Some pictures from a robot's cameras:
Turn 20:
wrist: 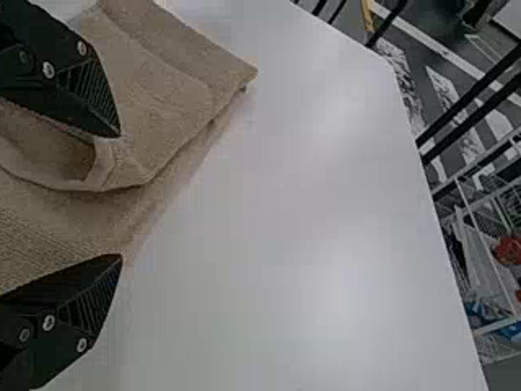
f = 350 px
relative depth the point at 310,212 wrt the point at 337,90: -0.202 m
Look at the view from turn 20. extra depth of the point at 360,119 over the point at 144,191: 0.269 m
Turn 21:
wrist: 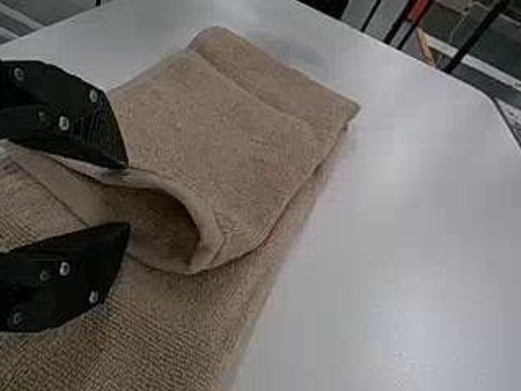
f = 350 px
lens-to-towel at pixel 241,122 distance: 0.294 m
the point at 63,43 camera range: 0.307 m
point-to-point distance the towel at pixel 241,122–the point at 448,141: 0.313 m
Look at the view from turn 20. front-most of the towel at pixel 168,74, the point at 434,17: The towel at pixel 168,74
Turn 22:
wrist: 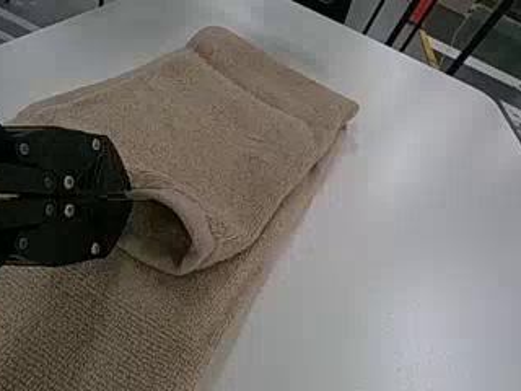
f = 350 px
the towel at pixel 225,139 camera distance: 0.271 m
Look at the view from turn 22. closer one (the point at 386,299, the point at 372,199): The point at 386,299
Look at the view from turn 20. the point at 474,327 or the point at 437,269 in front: The point at 437,269
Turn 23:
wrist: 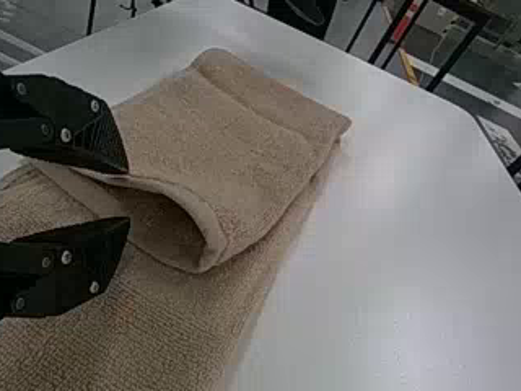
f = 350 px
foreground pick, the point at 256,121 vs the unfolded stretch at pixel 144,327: The unfolded stretch at pixel 144,327
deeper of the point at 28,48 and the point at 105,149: The point at 28,48
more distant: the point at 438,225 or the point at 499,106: The point at 499,106
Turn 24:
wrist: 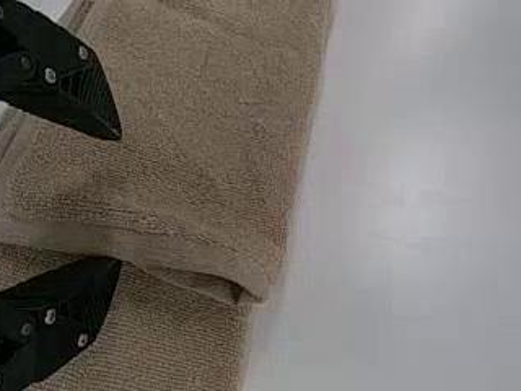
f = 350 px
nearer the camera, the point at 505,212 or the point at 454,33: The point at 505,212
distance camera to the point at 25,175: 0.194 m
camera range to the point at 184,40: 0.268 m
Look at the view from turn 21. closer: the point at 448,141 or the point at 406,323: The point at 406,323
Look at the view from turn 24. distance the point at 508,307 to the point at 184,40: 0.331 m
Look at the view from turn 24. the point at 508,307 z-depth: 0.286 m
